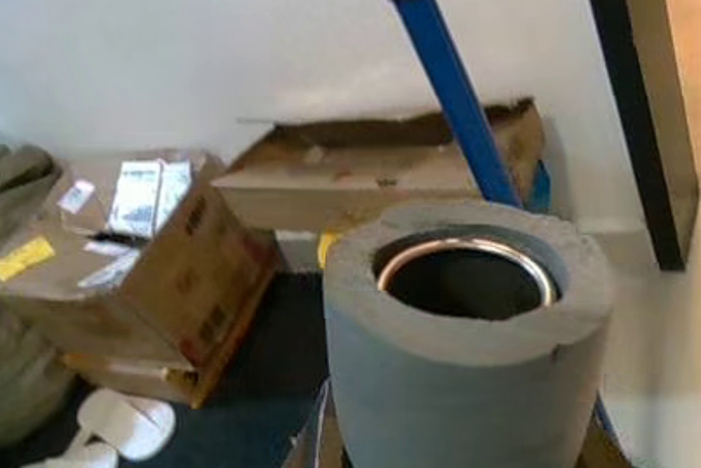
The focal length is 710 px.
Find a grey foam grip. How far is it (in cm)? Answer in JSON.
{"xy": [463, 413], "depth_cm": 5.9}
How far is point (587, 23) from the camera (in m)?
0.756
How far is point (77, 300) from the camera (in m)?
1.065
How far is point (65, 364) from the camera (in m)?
1.325
